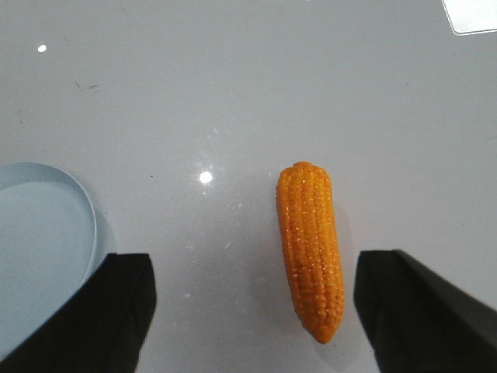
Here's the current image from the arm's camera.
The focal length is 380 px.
Prompt: Width of the corn at (309, 240) please. In centimetres, please.
Response: 4.1 centimeters.

Prompt: Okay, and how long is the corn at (309, 240)? In centimetres, please.
Response: 13.6 centimeters.

Prompt: What's the distance from my viewpoint to the corn at (309, 240)? In centimetres, please.
Response: 28.2 centimeters.

